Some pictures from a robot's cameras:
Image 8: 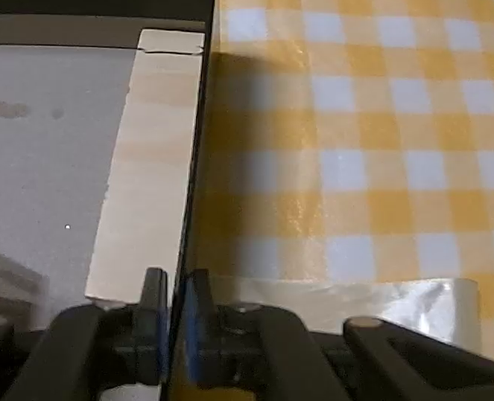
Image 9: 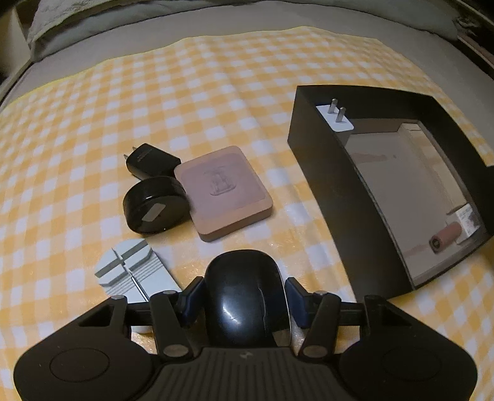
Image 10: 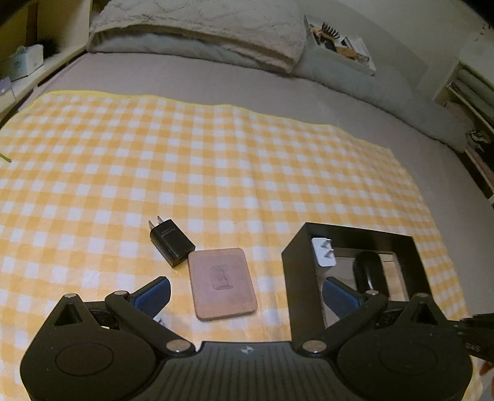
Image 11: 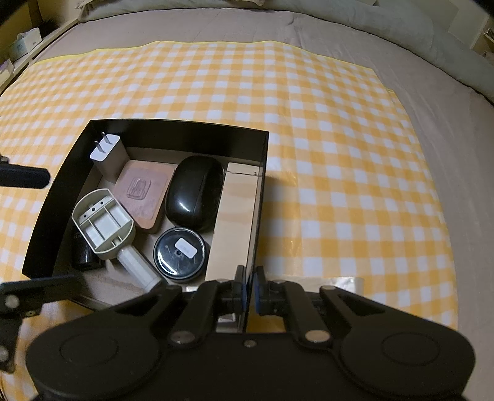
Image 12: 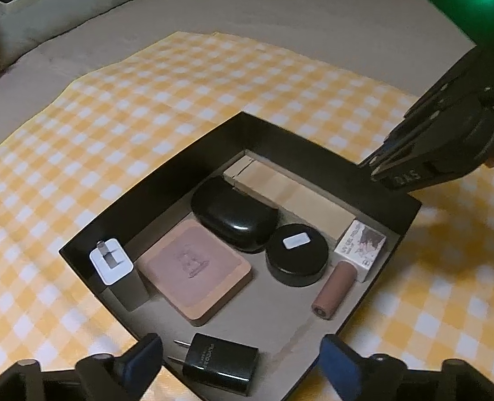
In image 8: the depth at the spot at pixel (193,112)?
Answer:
It's 9.0 inches away.
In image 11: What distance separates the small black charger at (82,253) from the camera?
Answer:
Somewhere near 6.9 inches.
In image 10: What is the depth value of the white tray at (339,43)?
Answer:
Looks like 27.4 inches.
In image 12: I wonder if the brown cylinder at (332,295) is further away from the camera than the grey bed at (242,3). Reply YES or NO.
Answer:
NO
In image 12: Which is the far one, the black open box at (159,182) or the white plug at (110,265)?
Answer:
My answer is the black open box.
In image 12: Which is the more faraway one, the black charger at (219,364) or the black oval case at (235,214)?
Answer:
The black oval case is more distant.
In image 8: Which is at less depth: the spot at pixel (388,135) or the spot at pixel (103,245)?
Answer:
The spot at pixel (103,245), it seems.
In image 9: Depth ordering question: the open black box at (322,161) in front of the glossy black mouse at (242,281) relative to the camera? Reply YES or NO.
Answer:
NO
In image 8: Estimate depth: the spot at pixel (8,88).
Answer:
It's about 9.8 inches away.
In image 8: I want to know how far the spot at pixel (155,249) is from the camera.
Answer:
I'd say 8.2 inches.
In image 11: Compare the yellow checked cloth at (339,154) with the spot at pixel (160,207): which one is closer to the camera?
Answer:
The nearer one is the spot at pixel (160,207).
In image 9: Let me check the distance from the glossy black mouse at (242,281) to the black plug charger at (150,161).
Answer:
Straight line: 5.3 inches.
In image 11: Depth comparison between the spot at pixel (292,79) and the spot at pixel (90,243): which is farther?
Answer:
The spot at pixel (292,79), by depth.
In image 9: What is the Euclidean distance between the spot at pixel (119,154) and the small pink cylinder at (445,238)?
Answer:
roughly 13.5 inches
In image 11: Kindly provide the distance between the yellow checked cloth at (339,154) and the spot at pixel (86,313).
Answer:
Just about 13.8 inches.
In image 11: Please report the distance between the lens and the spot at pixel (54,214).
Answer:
6.4 inches, roughly.
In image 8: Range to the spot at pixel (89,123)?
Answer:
About 9.6 inches.
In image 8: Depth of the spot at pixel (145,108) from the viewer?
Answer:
Its depth is about 9.0 inches.
